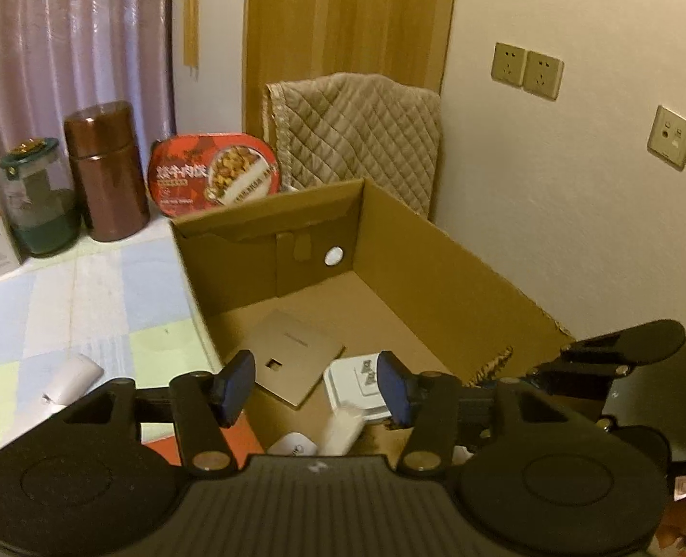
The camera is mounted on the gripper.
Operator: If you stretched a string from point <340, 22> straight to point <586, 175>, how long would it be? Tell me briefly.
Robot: I'd say 21.9 inches.
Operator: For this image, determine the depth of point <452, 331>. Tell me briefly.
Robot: Point <452, 331> sits about 13.2 inches away.
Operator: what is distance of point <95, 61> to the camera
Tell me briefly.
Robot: Depth: 33.3 inches.
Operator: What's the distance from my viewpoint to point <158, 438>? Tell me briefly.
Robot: Maybe 10.2 inches.
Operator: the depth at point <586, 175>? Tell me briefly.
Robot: I'd estimate 22.5 inches.
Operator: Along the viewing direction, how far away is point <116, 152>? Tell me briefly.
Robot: 15.7 inches.
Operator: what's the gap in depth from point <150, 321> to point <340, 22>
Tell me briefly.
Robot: Roughly 7.7 inches.
